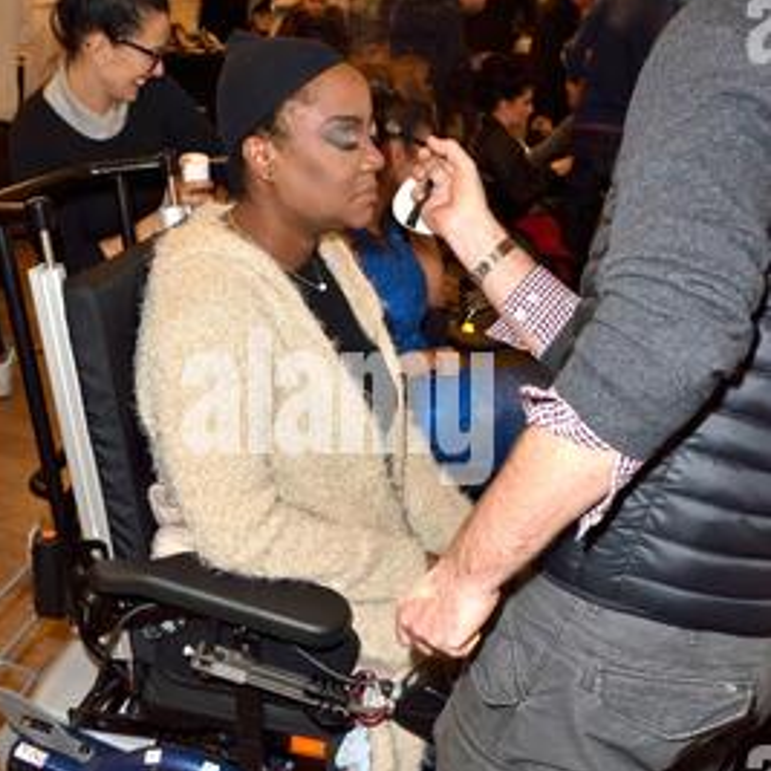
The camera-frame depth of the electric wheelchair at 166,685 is one hundred ninety-seven centimetres.
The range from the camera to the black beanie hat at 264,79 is one hundred ninety-nine centimetres.
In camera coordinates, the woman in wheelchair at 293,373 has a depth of one hundred ninety-seven centimetres.
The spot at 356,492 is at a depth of two hundred eight centimetres.
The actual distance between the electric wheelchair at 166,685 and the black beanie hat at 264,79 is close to eighty-five centimetres.
